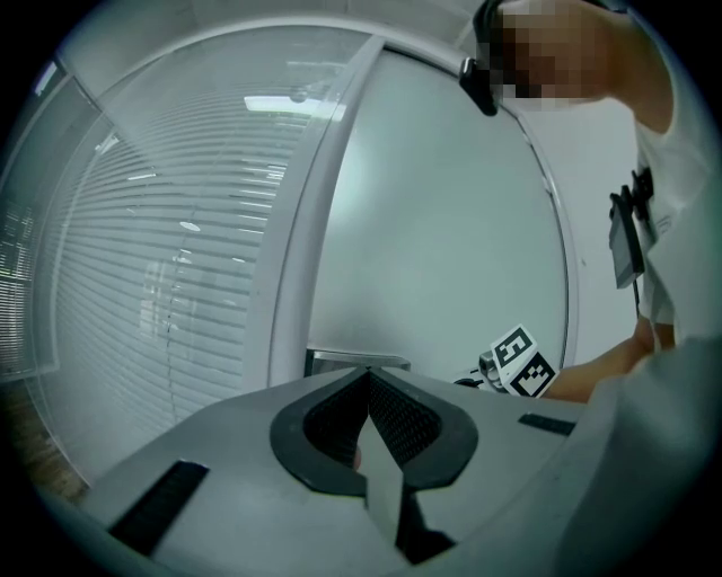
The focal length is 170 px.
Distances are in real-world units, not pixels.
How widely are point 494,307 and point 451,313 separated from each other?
14.3 centimetres

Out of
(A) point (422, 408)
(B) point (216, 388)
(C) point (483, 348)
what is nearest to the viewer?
(A) point (422, 408)

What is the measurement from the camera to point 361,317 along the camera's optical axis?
284mm

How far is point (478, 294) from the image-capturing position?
13.59 inches

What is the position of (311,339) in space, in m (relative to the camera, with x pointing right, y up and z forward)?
(-0.082, -0.087, 0.264)

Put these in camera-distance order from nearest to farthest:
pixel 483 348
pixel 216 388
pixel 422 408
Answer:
1. pixel 422 408
2. pixel 216 388
3. pixel 483 348

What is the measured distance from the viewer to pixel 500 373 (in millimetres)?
170

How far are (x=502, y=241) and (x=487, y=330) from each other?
0.244 metres

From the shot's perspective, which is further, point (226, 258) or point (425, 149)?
point (425, 149)

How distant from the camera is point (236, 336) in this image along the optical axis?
0.217 meters

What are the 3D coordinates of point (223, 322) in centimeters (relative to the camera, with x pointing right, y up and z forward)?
(-21.1, -5.6, 21.5)

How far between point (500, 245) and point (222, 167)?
633 millimetres

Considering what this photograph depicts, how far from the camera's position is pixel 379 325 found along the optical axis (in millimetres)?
290

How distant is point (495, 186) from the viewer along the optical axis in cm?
39.6

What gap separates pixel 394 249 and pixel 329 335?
0.189m

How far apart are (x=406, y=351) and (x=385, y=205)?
0.914 ft

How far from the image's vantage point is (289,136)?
0.234m

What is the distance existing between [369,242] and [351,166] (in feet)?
0.546

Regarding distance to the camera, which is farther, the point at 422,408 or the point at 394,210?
the point at 394,210

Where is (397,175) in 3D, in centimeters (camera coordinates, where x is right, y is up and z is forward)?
(7.5, 23.6, 32.0)

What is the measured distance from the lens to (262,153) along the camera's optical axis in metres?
0.219

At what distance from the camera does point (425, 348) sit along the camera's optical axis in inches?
12.11

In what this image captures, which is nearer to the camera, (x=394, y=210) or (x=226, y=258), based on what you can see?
(x=226, y=258)
